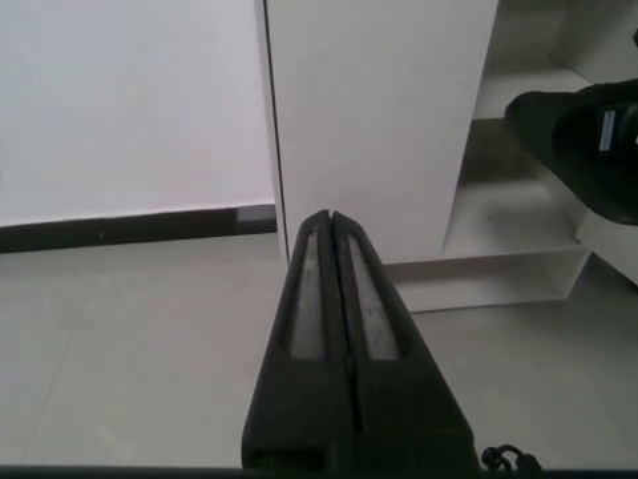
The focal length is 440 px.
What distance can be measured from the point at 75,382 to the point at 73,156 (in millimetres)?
358

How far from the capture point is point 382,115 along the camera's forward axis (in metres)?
0.46

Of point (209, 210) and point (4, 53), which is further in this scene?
point (209, 210)

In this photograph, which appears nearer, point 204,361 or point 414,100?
point 414,100

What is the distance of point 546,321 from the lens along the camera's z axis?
27.12 inches

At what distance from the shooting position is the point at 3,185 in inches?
27.44

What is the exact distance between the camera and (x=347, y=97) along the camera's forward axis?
17.27 inches

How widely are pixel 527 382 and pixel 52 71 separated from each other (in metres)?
0.81

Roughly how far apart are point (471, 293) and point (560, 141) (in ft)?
1.29

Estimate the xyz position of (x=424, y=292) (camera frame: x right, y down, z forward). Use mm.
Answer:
(170, 85, 708)

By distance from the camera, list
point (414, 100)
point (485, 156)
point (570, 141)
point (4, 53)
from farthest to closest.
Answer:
1. point (485, 156)
2. point (4, 53)
3. point (414, 100)
4. point (570, 141)

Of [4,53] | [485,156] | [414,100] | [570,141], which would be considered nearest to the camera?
[570,141]

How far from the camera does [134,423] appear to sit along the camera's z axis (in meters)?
0.55

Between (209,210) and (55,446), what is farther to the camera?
(209,210)

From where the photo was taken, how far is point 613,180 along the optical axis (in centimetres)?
34.3

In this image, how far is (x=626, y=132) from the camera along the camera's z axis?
33.0 centimetres

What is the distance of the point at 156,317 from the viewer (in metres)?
0.68

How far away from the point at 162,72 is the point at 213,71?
74 mm

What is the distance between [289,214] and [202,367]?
270 millimetres

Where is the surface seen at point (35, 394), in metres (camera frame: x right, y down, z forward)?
(-0.404, 0.220, 0.580)

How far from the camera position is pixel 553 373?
0.62 metres

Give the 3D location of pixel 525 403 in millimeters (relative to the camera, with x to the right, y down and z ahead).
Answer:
(276, 221, 586)

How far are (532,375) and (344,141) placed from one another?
0.43 meters
